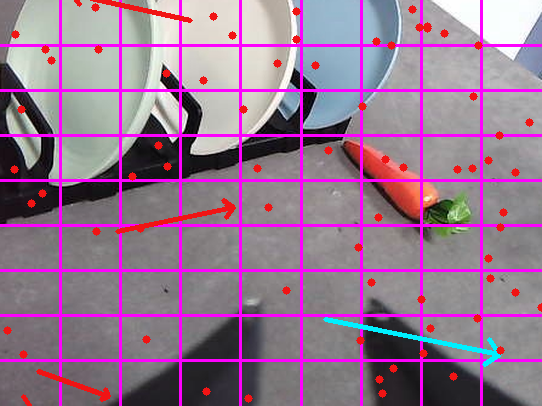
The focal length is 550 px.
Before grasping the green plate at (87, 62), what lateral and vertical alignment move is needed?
19.8 centimetres left, 2.1 centimetres up

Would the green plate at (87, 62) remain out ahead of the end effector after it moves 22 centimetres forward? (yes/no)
yes

